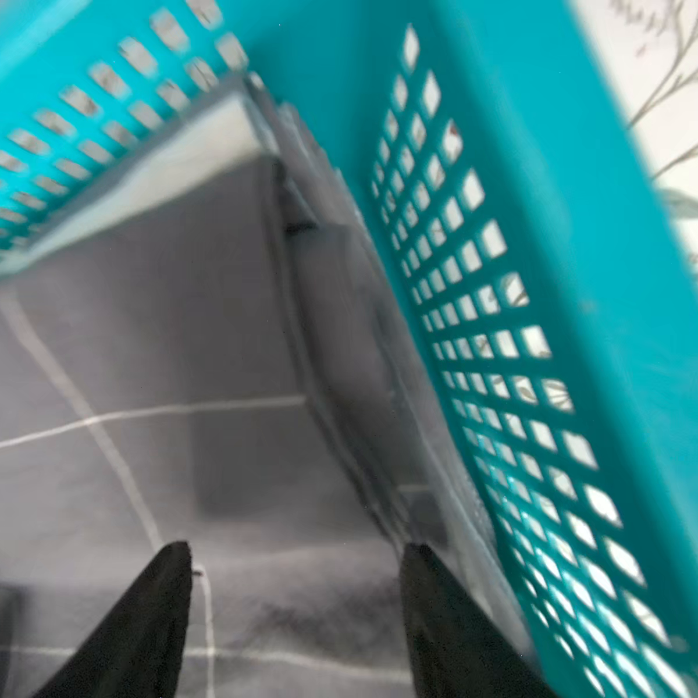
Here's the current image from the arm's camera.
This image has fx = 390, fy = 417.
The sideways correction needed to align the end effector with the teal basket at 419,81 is 2.3 cm to the right.
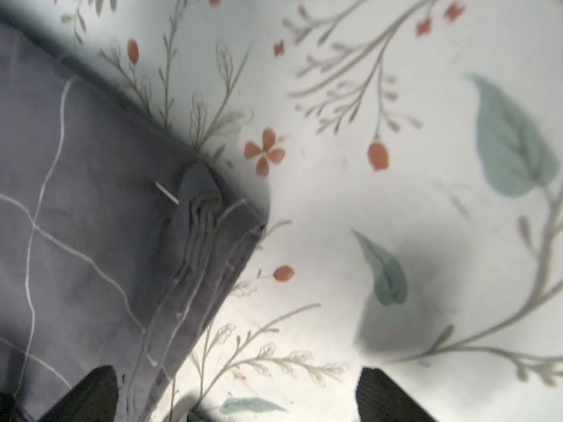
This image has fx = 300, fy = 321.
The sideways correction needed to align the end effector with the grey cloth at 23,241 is 9.9 cm to the left.
